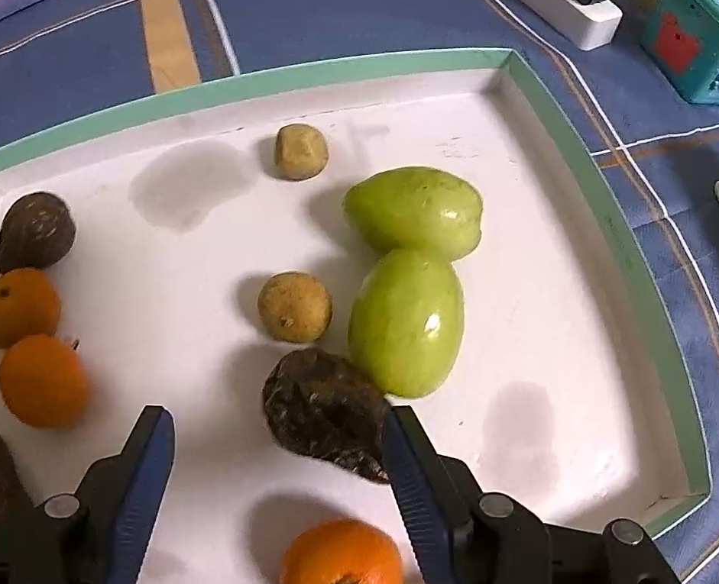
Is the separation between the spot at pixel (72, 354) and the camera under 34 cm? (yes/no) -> Yes
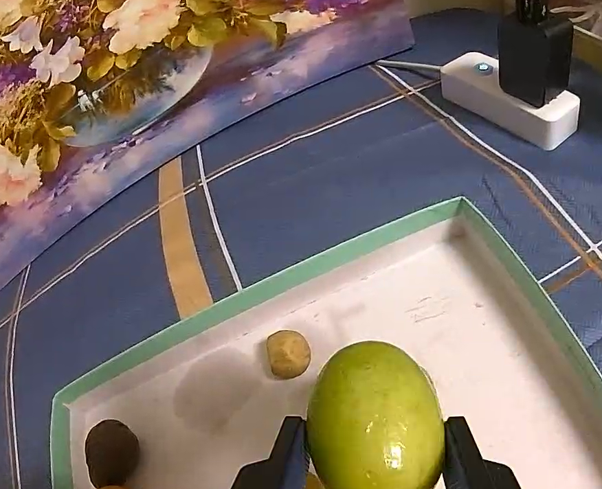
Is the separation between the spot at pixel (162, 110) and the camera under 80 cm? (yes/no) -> Yes
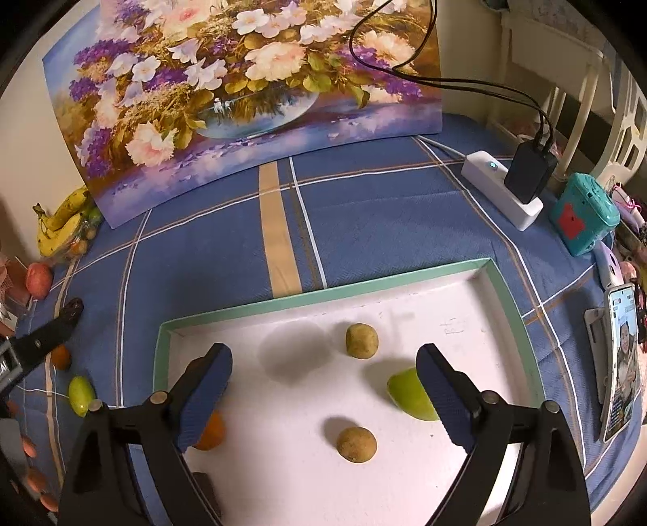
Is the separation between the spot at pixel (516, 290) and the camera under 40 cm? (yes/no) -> Yes
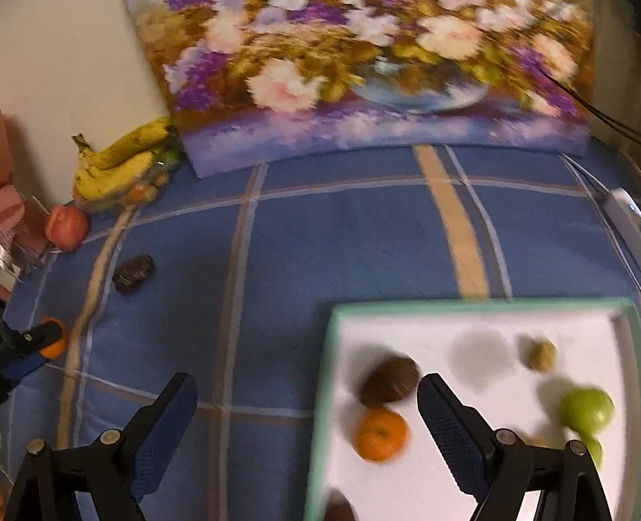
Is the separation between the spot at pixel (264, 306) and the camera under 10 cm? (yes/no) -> No
